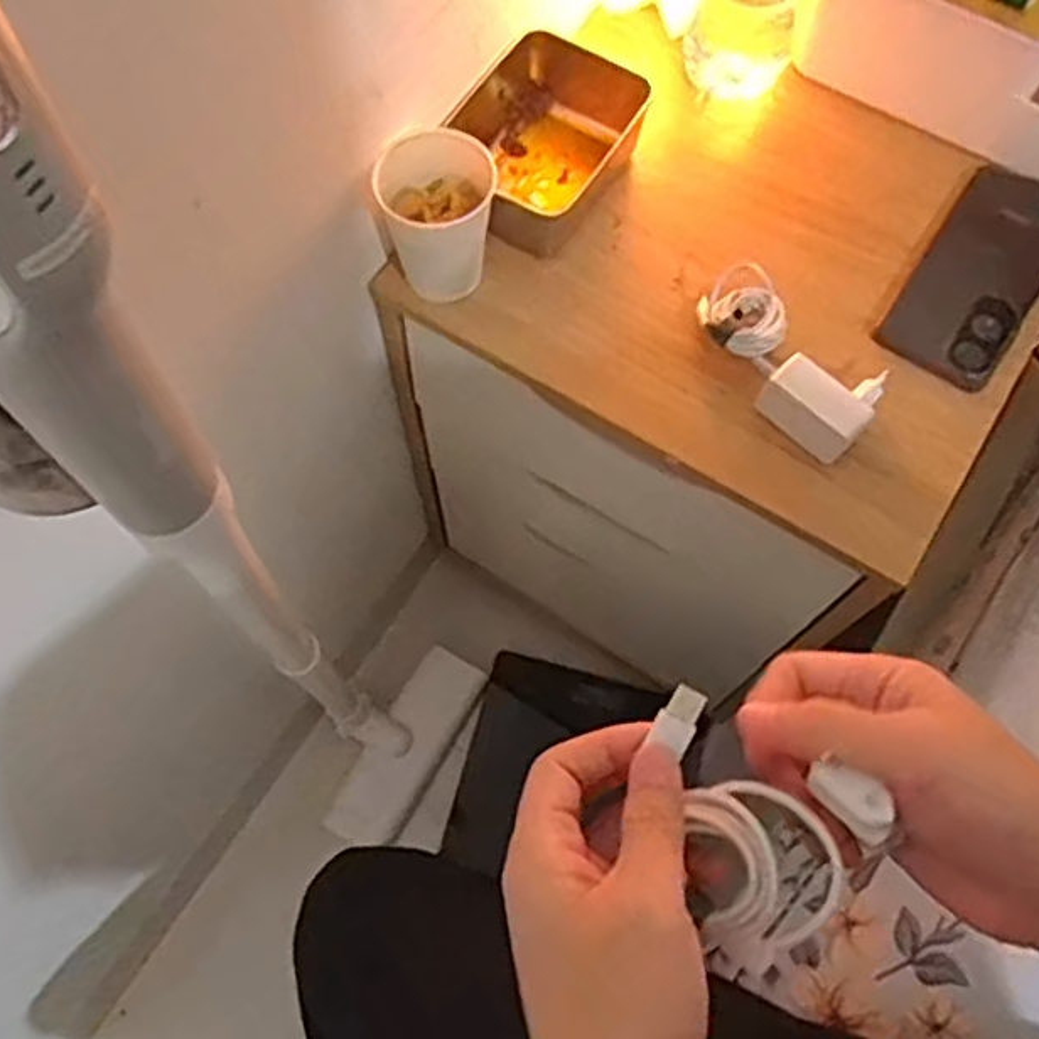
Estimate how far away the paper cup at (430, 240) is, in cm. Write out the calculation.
Edges: (434, 128), (434, 303)
True size ≈ 11.1 cm
Size in pixels = 303 - 128 = 175 px
Focal length ≈ 950 px
Depth = focal length × true size / size in pixels = 950 × 11.1 / 175 = 60.3 cm
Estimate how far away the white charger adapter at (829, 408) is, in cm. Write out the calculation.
Edges: (887, 371), (815, 459)
True size ≈ 7.0 cm
Size in pixels = √((887 - 815)² + (459 - 371)²) = 114 px
Depth = focal length × true size / size in pixels = 950 × 7.0 / 114 = 58.3 cm
